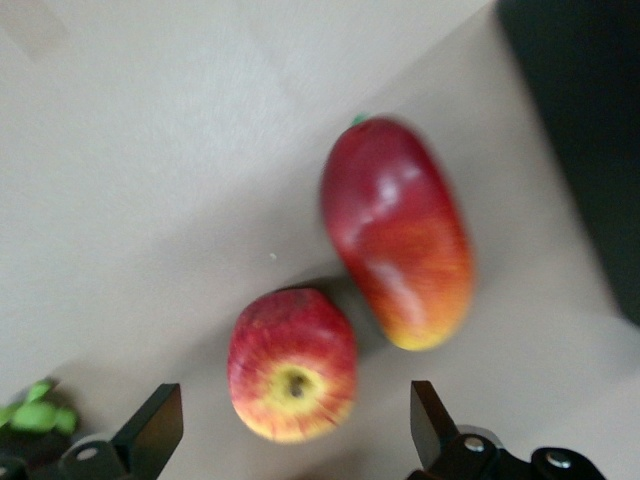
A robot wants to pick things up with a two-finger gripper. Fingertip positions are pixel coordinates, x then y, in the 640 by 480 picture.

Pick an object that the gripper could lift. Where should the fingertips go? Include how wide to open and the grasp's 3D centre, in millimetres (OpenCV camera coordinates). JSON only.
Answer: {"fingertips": [[325, 275], [467, 198]], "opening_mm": 83, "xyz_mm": [37, -4, 199]}

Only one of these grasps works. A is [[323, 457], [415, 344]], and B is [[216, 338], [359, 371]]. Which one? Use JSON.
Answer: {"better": "B", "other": "misses"}

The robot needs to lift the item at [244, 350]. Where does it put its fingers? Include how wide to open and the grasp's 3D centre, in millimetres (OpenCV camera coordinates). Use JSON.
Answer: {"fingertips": [[212, 355], [371, 346]], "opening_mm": 83, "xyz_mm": [-15, 55, 201]}

